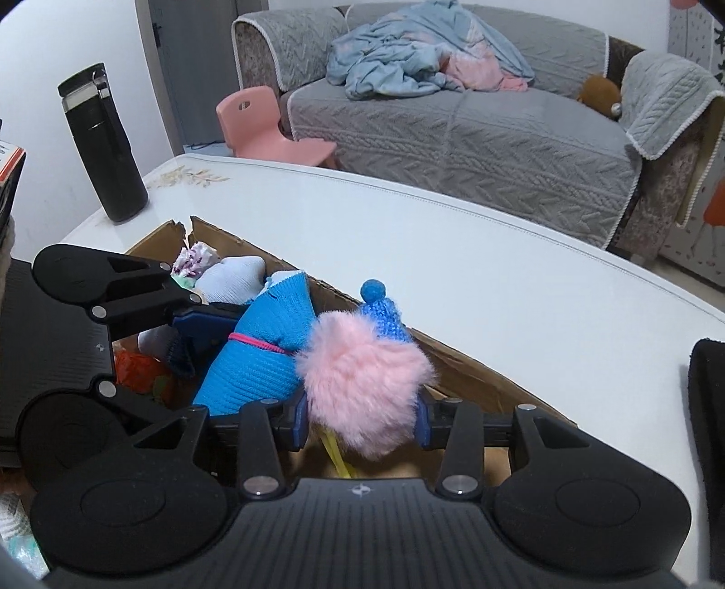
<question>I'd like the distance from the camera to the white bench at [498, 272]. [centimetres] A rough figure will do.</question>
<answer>approximately 26 cm</answer>
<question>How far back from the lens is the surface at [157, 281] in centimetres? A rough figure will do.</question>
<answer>approximately 16 cm</answer>
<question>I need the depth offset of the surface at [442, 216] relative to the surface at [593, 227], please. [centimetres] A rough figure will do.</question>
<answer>approximately -50 cm</answer>
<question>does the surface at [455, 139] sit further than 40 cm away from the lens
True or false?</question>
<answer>true</answer>
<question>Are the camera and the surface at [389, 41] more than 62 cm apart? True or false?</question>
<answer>true</answer>
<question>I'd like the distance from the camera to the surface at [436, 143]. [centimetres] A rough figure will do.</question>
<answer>approximately 91 cm</answer>
